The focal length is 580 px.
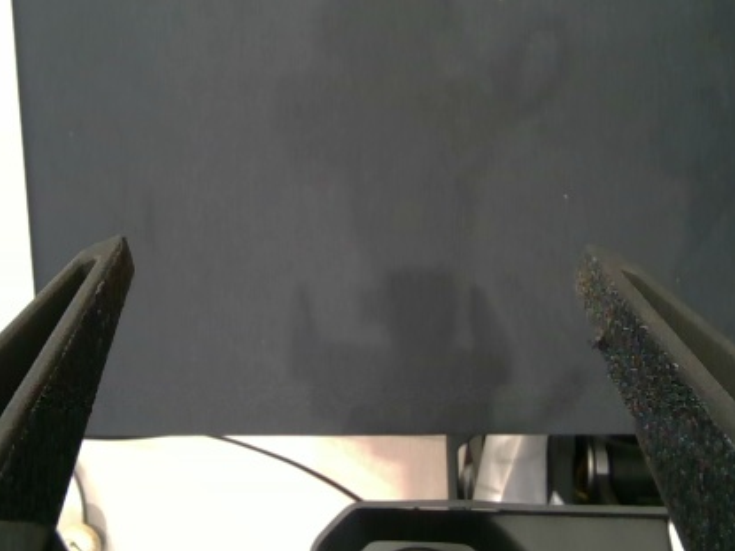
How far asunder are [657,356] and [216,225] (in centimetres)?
30.3

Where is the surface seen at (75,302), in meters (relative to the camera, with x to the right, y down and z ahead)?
(-0.051, 0.005, 0.095)

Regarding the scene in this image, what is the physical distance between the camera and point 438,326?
356 mm

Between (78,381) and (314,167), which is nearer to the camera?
(78,381)

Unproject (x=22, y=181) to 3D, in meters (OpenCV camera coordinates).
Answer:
(-0.239, -0.065, 0.374)

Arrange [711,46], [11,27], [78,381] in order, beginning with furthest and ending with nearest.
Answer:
[11,27] → [711,46] → [78,381]

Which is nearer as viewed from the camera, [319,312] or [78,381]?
[78,381]

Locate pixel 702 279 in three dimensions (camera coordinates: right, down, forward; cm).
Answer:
(18.8, 0.2, 34.5)

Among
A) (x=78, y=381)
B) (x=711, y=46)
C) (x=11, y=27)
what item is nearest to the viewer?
(x=78, y=381)

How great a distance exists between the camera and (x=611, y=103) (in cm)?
34.3

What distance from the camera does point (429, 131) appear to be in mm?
351

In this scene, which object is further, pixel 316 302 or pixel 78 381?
pixel 316 302

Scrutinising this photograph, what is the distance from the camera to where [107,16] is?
36.0 centimetres

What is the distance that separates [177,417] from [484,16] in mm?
315

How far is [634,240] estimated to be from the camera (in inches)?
13.64

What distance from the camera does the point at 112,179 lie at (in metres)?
0.365

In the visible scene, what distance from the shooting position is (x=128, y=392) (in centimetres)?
37.2

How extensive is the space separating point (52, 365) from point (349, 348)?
0.284 m

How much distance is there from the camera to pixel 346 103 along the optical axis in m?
0.354

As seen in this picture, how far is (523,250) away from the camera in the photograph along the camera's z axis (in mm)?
351

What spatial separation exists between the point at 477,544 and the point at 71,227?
0.345m

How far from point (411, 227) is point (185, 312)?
0.511 feet

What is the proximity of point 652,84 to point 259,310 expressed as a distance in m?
0.265
